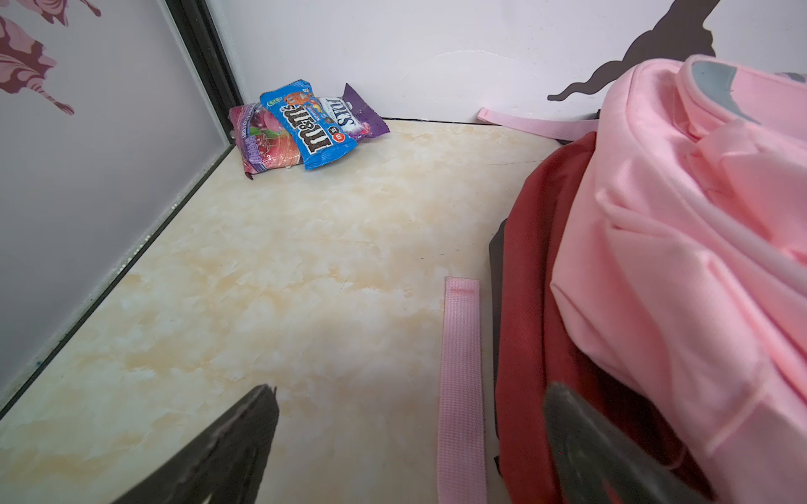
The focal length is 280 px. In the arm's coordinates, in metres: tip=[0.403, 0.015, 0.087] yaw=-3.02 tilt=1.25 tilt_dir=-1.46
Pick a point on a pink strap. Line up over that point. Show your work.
Pink strap: at (460, 426)
Spot straight below the gripper: (402, 456)
Gap right in the image ≈ 0.033 m
Gap up in the image ≈ 0.012 m
Image right, in the arm's axes = (cos(yaw), sin(yaw)) = (cos(-3.02), sin(-3.02)) = (-0.993, -0.121)
Image up, in the arm's axes = (-sin(yaw), cos(yaw)) = (0.121, -0.993)
Move = gap right * image right + gap up * image up = 0.033 * (-0.993, -0.121) + 0.012 * (0.121, -0.993) = (-0.031, -0.016) m
Target = tip + move = (0.403, 0.015) + (-0.031, -0.016) = (0.372, -0.001) m
Length of the move = sqrt((-0.031)^2 + (-0.016)^2) = 0.035 m
Lined up to begin with (within 0.02 m)? 0.035 >= 0.02, so no
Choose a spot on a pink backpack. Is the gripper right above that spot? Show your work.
Pink backpack: at (676, 179)
Spot straight below the gripper: (402, 456)
Gap right in the image ≈ 0.105 m
Gap up in the image ≈ 0.062 m
Image right, in the arm's axes = (cos(yaw), sin(yaw)) = (cos(-3.02), sin(-3.02)) = (-0.993, -0.121)
Image up, in the arm's axes = (-sin(yaw), cos(yaw)) = (0.121, -0.993)
Move = gap right * image right + gap up * image up = 0.105 * (-0.993, -0.121) + 0.062 * (0.121, -0.993) = (-0.097, -0.074) m
Target = tip + move = (0.403, 0.015) + (-0.097, -0.074) = (0.306, -0.059) m
Length of the move = sqrt((-0.097)^2 + (-0.074)^2) = 0.122 m
Lined up (within 0.02 m)? 0.122 >= 0.02, so no
